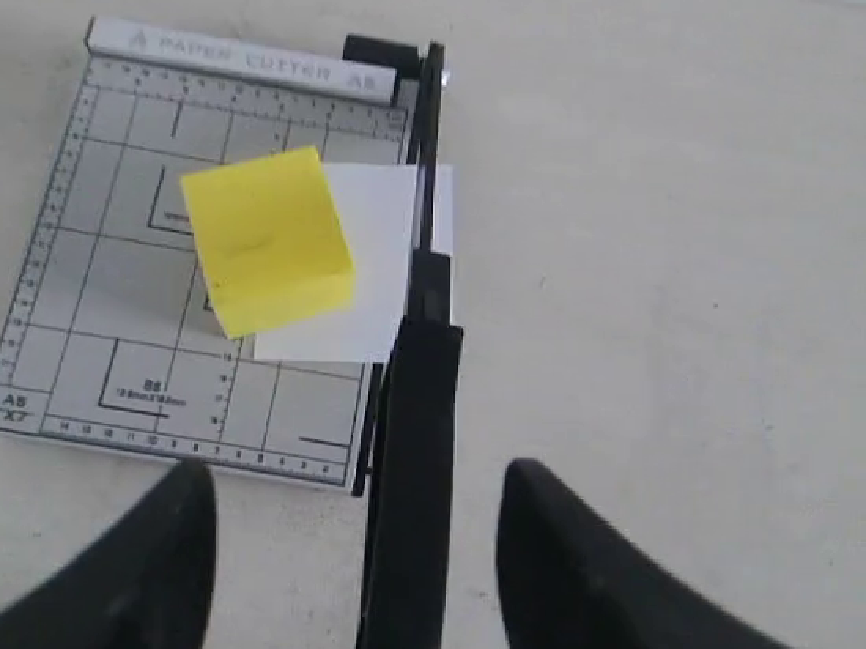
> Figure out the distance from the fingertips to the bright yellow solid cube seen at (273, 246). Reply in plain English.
Straight-line range from the fingertips to the bright yellow solid cube seen at (273, 246): 0.21 m.
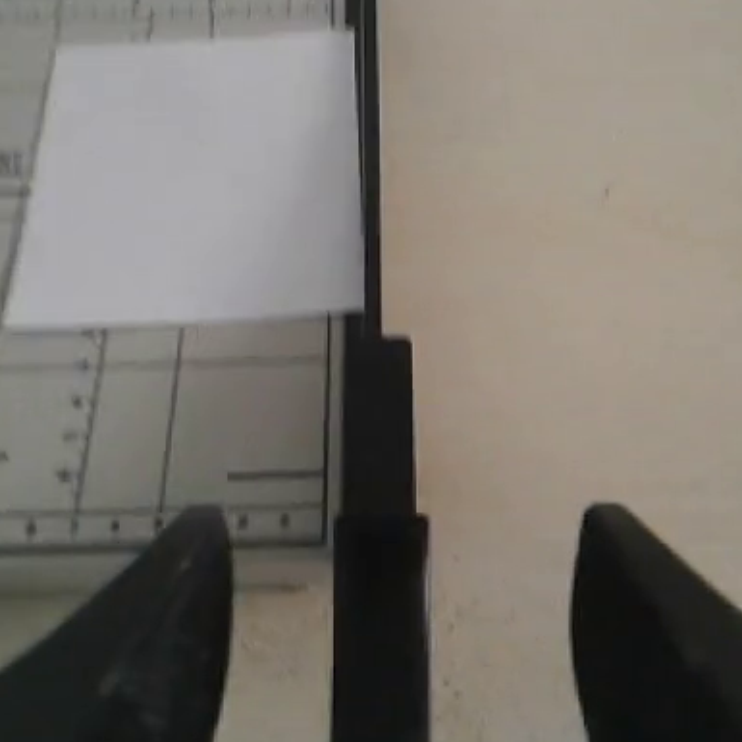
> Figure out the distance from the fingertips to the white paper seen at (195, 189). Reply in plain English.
Straight-line range from the fingertips to the white paper seen at (195, 189): 0.18 m.
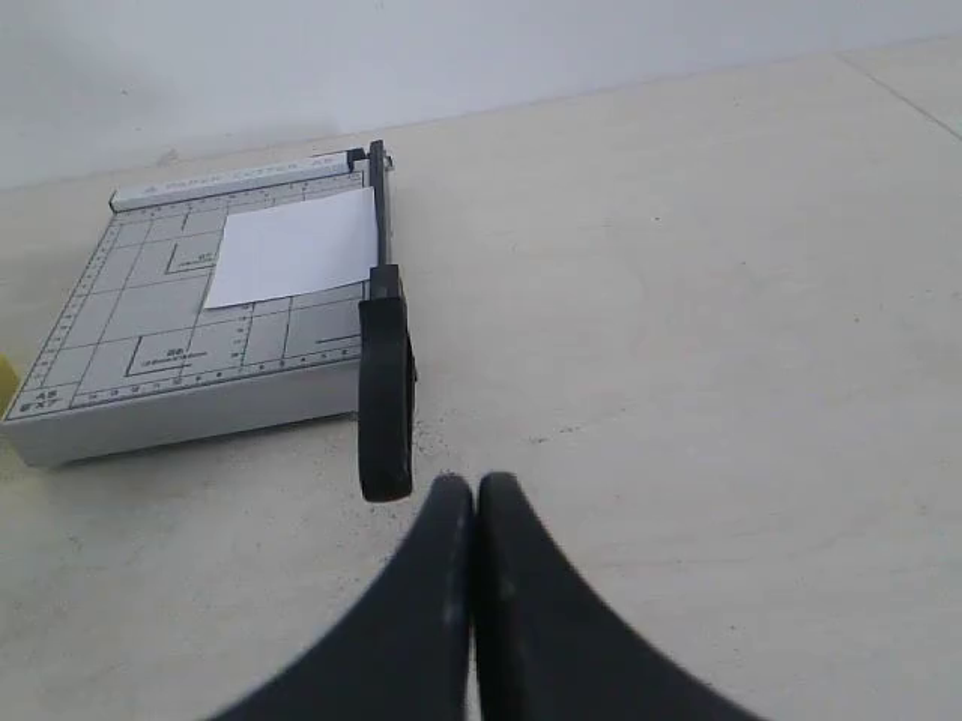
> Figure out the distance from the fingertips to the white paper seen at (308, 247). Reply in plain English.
Straight-line range from the fingertips to the white paper seen at (308, 247): 0.35 m.
